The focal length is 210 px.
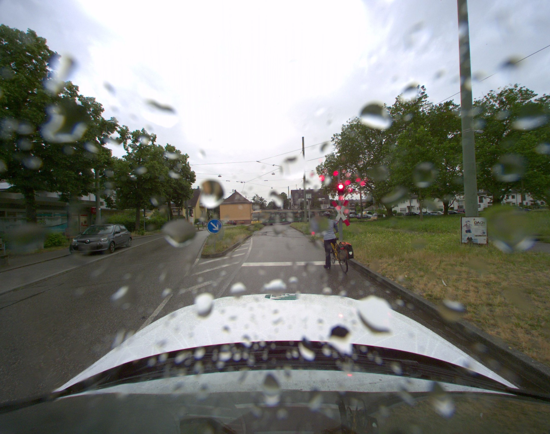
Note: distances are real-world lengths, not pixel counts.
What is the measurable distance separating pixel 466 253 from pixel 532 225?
9151mm

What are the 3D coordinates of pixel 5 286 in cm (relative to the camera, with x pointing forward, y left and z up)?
(560, 743, -190)

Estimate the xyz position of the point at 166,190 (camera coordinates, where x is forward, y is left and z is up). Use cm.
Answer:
(2607, 1421, 319)

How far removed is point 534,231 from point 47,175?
91.5ft

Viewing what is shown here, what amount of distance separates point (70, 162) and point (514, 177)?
52.8 metres

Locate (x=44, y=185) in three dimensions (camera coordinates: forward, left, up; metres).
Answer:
(13.21, 15.04, 1.93)

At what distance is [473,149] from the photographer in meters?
6.84

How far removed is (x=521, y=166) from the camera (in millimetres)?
26043

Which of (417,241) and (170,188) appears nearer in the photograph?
(417,241)

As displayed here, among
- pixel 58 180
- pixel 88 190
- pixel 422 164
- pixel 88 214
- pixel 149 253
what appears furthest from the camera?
pixel 88 214

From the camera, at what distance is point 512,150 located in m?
25.5

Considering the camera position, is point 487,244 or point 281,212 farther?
point 281,212

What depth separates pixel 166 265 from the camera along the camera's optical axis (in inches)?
281

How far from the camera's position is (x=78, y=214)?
21.7 m

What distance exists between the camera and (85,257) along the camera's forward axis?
9.96m

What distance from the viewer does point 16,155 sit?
11300 millimetres

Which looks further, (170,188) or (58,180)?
(170,188)

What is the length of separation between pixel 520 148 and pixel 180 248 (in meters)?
33.9

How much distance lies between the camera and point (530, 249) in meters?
6.51

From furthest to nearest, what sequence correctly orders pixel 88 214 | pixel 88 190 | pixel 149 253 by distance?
pixel 88 214 → pixel 88 190 → pixel 149 253

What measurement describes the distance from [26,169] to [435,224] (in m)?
26.8

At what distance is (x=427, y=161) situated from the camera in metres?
19.7

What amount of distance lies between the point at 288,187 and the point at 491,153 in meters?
48.7
